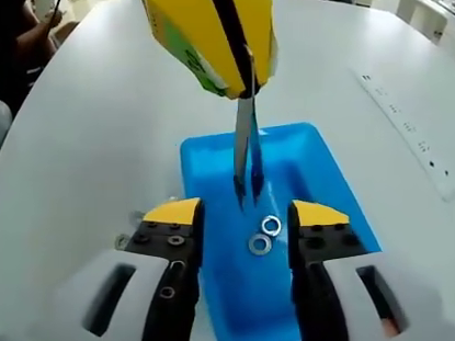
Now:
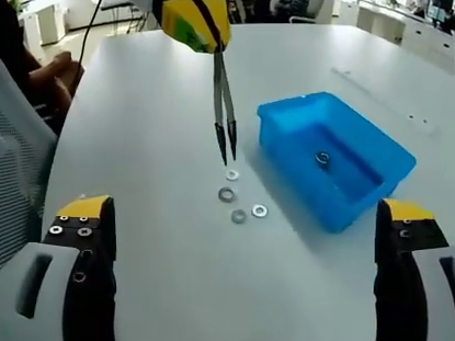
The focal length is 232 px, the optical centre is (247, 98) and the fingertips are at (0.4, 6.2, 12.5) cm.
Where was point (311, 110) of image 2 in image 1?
[285, 146]
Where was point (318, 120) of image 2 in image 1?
[290, 159]
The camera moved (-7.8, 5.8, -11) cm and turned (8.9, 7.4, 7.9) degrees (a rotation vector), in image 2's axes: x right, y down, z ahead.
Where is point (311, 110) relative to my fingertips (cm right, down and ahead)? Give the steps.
In image 1: (285, 146)
Lens distortion: small
With the camera's turn undone = (285, 146) rotated by (-8.9, -7.4, -7.9) degrees = (265, 180)
Shift in y = 180 - 110 = 70 px
Pixels from centre = 180 - 98 = 82 px
Depth = (focal length * move down - pixels from centre * move ahead) / shift = (232 * 5.8 - 82 * (-11)) / 70 = (1345.6 - (-902)) / 70 = 2247.6 / 70 = 32.1 cm
Right of the camera: about 9.1 cm
Down from the camera: about 1.7 cm
Offset = (right, down, depth) - fingertips = (9.1, 1.7, 32.1) - (0.4, 6.2, 12.5) = (8.7, -4.5, 19.6) cm
Would the fingertips close on that exact spot? no
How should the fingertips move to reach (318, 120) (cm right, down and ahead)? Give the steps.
In image 1: (290, 159)
Lens distortion: small
With the camera's turn undone = (290, 159) rotated by (-8.9, -7.4, -7.9) degrees = (272, 193)
Shift in y = 193 - 120 = 73 px
Pixels from centre = 193 - 98 = 95 px
Depth = (focal length * move down - pixels from centre * move ahead) / shift = (232 * 5.8 - 95 * (-11)) / 73 = (1345.6 - (-1045)) / 73 = 2390.6 / 73 = 32.7 cm
Right of the camera: about 10.3 cm
Down from the camera: about 3.2 cm
Offset = (right, down, depth) - fingertips = (10.3, 3.2, 32.7) - (0.4, 6.2, 12.5) = (9.9, -3.0, 20.2) cm
Would the fingertips close on that exact spot? no
